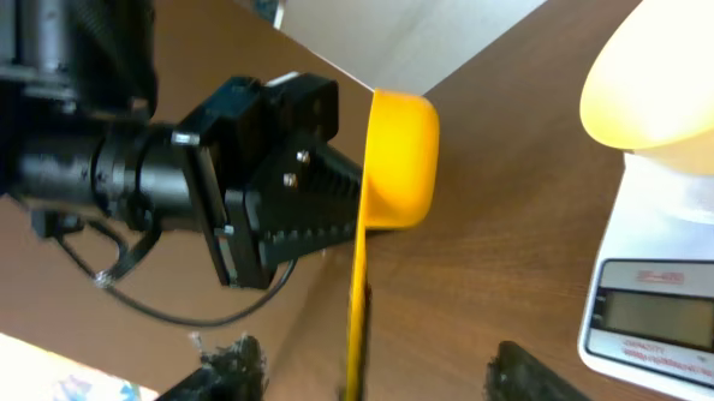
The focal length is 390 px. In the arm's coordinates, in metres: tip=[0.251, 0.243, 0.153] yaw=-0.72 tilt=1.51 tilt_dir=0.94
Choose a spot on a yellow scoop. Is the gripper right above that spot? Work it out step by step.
Yellow scoop: at (402, 137)
Going straight down, the gripper lands at: (380, 358)
Offset right in the picture ≈ 0.026 m
Offset up in the picture ≈ 0.087 m
Picture right, in the arm's axes = (cos(yaw), sin(yaw)) = (cos(-0.72), sin(-0.72)) = (0.752, -0.659)
Picture up, in the arm's axes = (-sin(yaw), cos(yaw)) = (0.659, 0.752)
Move = offset right × picture right + offset up × picture up = 0.026 × (0.752, -0.659) + 0.087 × (0.659, 0.752) = (0.077, 0.048) m
Goal = tip + move = (0.251, 0.243) + (0.077, 0.048) = (0.328, 0.291) m
Distance to move = √(0.077² + 0.048²) = 0.091 m
Lined up (within 0.02 m)? 0.091 ≥ 0.02, so no
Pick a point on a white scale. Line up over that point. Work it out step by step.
White scale: at (674, 331)
Going straight down, the gripper lands at: (380, 358)
Offset right in the picture ≈ 0.028 m
Offset up in the picture ≈ 0.065 m
Picture right, in the arm's axes = (cos(yaw), sin(yaw)) = (cos(-0.72), sin(-0.72)) = (0.752, -0.659)
Picture up, in the arm's axes = (-sin(yaw), cos(yaw)) = (0.659, 0.752)
Move = offset right × picture right + offset up × picture up = 0.028 × (0.752, -0.659) + 0.065 × (0.659, 0.752) = (0.064, 0.030) m
Goal = tip + move = (0.251, 0.243) + (0.064, 0.030) = (0.315, 0.273) m
Distance to move = √(0.064² + 0.030²) = 0.071 m
Already lined up (within 0.02 m)? 0.071 ≥ 0.02, so no
